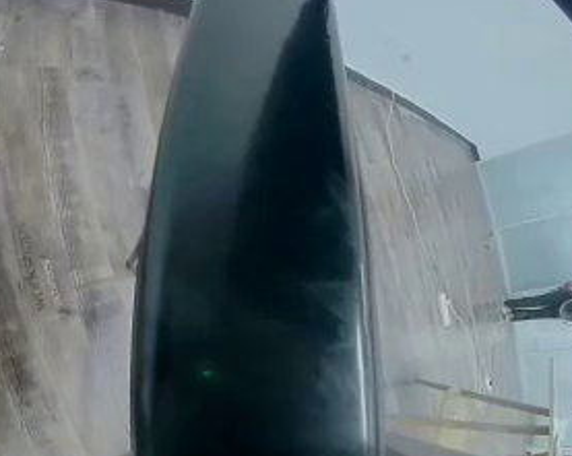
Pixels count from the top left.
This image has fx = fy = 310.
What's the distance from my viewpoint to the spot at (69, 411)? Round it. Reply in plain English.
It's 0.5 m away.
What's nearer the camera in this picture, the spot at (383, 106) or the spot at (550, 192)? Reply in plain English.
The spot at (383, 106), it seems.
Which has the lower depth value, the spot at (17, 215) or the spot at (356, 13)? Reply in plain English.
The spot at (17, 215) sits closer.
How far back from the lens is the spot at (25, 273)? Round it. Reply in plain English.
It's 0.5 m away.
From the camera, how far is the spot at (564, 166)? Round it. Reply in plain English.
The spot at (564, 166) sits about 3.4 m away.
